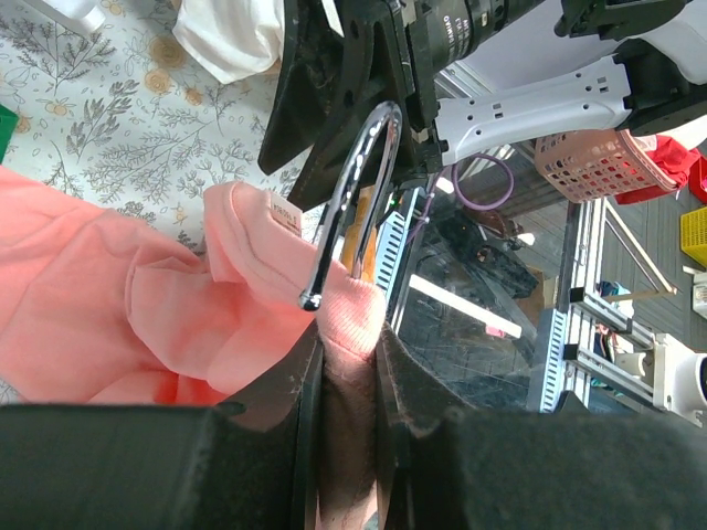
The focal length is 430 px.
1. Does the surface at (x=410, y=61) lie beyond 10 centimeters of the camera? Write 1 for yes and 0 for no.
1
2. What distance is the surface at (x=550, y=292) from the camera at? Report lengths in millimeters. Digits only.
787
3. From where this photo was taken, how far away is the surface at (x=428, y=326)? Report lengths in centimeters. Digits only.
62.1
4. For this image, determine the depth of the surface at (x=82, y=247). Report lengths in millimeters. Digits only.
400
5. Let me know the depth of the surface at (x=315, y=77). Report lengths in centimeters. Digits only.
25.1
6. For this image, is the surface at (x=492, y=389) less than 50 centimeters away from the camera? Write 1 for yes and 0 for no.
0
